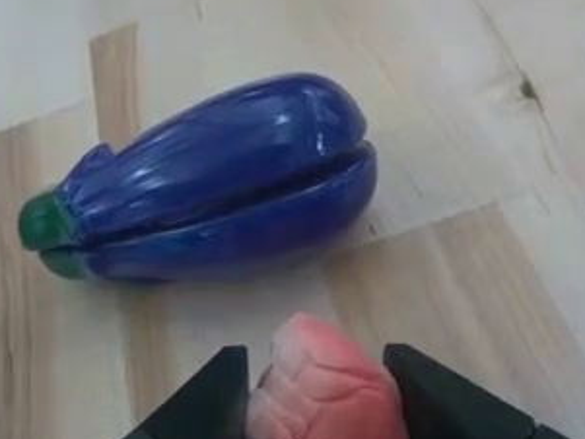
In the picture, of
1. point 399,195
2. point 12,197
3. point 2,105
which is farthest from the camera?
point 2,105

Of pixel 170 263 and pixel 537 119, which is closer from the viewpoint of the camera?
pixel 170 263

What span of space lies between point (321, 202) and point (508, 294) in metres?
0.039

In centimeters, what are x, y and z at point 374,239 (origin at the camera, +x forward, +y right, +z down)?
(13.0, 1.6, 0.4)

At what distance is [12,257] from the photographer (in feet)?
0.482

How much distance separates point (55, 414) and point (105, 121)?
0.261 feet

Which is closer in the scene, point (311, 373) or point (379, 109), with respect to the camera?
point (311, 373)

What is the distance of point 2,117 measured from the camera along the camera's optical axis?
6.98 inches

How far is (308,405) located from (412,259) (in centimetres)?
4.7

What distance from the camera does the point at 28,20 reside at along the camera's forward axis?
0.664 feet

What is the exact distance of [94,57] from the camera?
0.184m

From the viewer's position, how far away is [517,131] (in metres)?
0.139

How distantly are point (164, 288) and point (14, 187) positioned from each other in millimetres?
57

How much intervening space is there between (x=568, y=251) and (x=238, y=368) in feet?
0.221

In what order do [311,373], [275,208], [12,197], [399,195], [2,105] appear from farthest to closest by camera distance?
[2,105] > [12,197] > [399,195] > [275,208] > [311,373]

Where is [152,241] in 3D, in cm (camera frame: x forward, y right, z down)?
(11.7, -2.6, 0.4)

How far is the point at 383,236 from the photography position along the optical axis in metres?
0.130

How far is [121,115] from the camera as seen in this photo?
0.549 ft

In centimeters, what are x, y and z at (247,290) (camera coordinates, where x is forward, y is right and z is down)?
(12.9, -0.9, 1.5)

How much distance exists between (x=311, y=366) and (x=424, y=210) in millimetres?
53

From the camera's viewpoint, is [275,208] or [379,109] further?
[379,109]

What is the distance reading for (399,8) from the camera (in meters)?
0.169

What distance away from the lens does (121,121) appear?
0.545 feet
